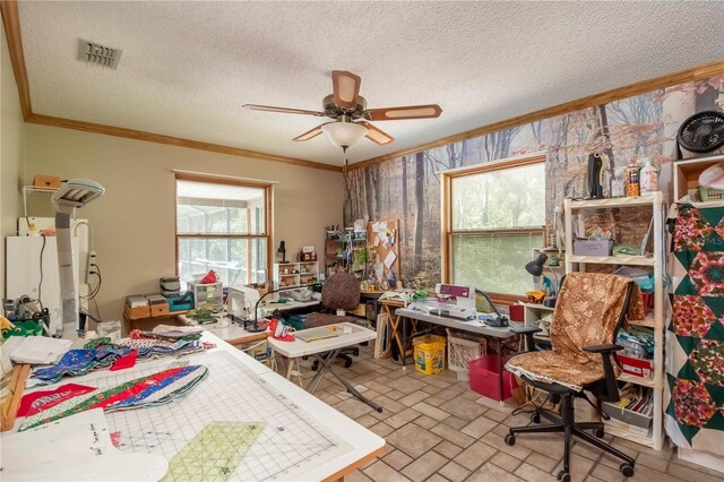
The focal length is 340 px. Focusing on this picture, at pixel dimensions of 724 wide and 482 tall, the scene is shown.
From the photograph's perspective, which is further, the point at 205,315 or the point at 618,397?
the point at 205,315

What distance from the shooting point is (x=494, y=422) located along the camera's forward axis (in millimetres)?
2605

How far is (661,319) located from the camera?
2.23m

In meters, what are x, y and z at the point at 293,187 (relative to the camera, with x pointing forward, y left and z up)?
(5.08, 1.01, 0.80)

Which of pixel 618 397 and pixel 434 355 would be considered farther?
pixel 434 355

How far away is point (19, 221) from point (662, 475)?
4.85 meters

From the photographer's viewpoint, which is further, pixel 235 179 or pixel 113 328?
pixel 235 179

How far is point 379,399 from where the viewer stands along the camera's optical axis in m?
2.99

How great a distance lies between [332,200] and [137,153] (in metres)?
2.67

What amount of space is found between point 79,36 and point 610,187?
150 inches

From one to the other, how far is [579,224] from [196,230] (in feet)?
13.9

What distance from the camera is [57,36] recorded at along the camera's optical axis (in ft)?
6.74

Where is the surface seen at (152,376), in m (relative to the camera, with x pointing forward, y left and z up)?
(1.41, 0.87, -0.56)

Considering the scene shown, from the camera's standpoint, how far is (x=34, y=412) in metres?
1.12

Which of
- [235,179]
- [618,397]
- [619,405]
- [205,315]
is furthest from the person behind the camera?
[235,179]

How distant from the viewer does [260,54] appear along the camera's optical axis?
2.26 metres

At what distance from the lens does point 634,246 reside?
273 centimetres

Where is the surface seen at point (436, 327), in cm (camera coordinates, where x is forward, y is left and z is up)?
(396, -86, -100)

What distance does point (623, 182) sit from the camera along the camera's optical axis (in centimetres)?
253

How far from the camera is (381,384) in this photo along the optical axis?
331 cm

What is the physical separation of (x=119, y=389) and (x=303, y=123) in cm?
287

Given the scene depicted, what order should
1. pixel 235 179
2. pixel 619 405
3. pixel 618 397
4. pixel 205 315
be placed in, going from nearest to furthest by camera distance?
pixel 618 397, pixel 619 405, pixel 205 315, pixel 235 179

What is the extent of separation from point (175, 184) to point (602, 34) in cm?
422
